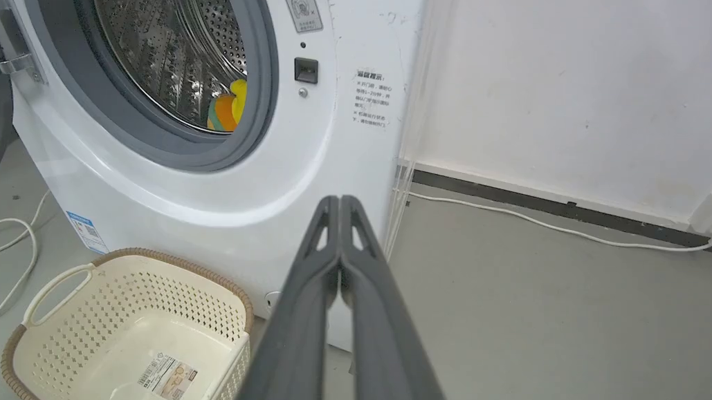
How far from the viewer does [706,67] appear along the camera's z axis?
2.036 feet

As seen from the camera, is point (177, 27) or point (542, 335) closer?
point (177, 27)

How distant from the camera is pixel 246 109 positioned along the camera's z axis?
1.139 ft

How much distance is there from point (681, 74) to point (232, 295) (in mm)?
891

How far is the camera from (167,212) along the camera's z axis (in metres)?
0.490

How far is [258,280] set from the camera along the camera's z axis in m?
0.514

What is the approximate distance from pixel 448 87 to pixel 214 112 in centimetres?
51.5

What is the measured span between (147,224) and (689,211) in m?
1.124

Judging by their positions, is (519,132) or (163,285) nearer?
(163,285)

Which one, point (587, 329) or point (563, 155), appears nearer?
point (587, 329)

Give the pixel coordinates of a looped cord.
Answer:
[34,251]

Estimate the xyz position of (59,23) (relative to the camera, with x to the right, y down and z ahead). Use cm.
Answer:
(-37.3, -22.3, 37.8)

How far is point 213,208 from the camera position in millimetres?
470

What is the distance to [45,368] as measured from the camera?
448mm

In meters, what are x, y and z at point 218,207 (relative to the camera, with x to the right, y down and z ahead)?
(-0.195, 0.011, 0.466)

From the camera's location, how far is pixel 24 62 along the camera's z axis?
0.397 metres

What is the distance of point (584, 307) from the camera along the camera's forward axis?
0.701m

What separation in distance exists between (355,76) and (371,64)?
0.66 inches
